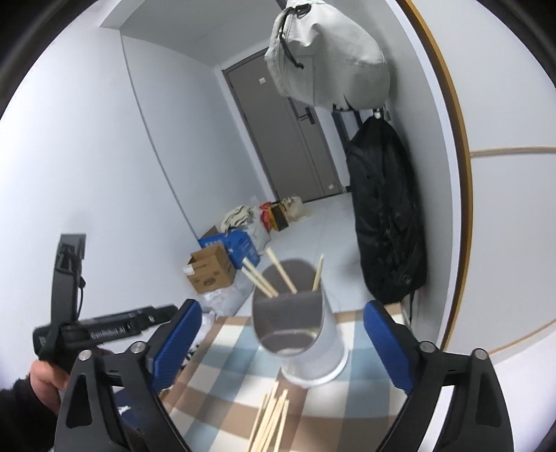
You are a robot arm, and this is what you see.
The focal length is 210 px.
> How far is pixel x=285, y=211 located from pixel x=349, y=171, in inches?
65.5 inches
> What is the distance between the camera and pixel x=352, y=353, in inches?
12.0 inches
> Where along the depth axis is pixel x=285, y=211, counting from the camera, in inches?
82.1 inches
> depth from camera for pixel x=269, y=72
[inches]
74.0 inches
> I want the one farther from the camera, pixel x=332, y=303 or pixel x=296, y=323.
Pixel x=332, y=303
> Need depth of pixel x=349, y=171 from the camera. [inches]
16.9 inches
